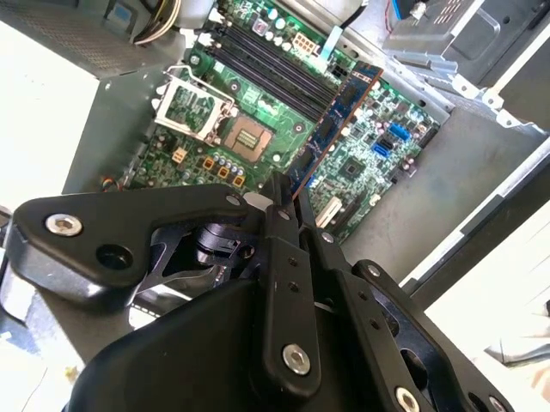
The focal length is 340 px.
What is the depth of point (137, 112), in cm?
29.7
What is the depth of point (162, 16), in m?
0.306
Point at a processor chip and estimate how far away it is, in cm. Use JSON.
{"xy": [249, 137], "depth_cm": 35.1}
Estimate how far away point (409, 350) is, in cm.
9.8
